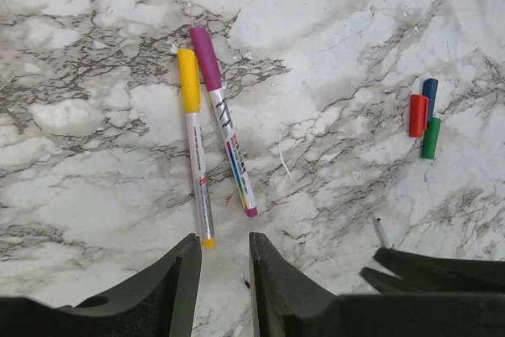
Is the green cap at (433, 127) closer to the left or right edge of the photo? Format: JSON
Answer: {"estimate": "right"}
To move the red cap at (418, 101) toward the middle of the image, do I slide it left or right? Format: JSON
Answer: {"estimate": "left"}
